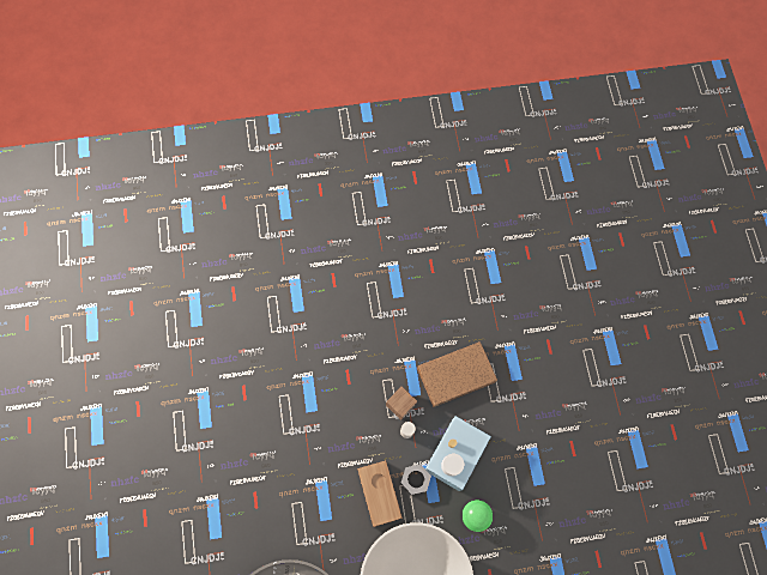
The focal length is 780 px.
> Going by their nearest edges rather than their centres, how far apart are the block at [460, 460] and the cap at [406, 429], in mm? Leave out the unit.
40
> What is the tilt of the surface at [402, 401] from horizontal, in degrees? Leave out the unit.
0
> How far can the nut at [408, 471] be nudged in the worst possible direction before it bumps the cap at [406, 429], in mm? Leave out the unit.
42
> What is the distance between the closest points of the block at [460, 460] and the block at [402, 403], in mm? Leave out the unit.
59
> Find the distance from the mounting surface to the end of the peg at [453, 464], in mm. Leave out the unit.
26
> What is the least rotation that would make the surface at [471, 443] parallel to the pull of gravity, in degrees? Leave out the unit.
90
